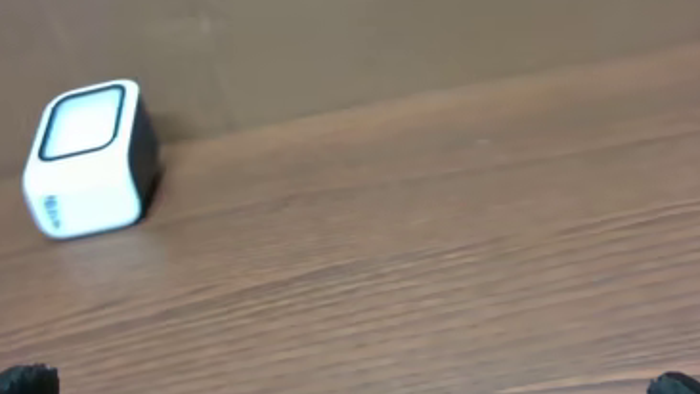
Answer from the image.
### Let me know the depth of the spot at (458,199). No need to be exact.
roughly 0.45 m

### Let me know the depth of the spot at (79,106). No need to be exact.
roughly 0.55 m

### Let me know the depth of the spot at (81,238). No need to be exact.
roughly 0.52 m

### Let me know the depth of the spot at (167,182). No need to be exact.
roughly 0.58 m

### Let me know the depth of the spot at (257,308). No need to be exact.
roughly 0.39 m

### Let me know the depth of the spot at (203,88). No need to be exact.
roughly 0.63 m

